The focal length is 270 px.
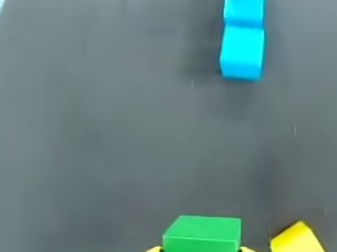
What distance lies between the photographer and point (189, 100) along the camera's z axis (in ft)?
0.725

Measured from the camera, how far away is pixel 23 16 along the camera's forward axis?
0.980ft

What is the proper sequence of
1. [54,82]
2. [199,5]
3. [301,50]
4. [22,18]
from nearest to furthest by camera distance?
[301,50] → [199,5] → [54,82] → [22,18]

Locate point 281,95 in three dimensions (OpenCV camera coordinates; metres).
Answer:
(0.088, -0.025, 0.202)

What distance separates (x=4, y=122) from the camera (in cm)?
27.4

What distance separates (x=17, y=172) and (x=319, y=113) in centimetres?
29.2

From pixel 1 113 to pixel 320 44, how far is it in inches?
13.20

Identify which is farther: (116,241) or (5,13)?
(5,13)

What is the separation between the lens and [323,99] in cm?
19.2

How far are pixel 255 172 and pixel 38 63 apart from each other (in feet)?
0.811

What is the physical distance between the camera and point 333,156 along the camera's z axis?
0.182 m

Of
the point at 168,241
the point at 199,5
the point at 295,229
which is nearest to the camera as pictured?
the point at 168,241

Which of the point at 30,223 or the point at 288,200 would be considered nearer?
the point at 288,200

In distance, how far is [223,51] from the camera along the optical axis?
190 millimetres

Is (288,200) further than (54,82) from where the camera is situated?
No

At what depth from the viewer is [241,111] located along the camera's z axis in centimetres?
20.8

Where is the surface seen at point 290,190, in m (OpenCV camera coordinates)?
(0.092, 0.048, 0.187)

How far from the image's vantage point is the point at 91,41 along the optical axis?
10.18 inches

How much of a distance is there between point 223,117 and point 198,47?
6.6cm

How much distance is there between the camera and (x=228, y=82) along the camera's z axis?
215mm

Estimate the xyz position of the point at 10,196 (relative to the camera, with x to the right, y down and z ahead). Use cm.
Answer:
(-17.3, 7.2, 25.5)

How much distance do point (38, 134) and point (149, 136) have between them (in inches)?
4.76

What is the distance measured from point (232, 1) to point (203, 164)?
0.426 feet
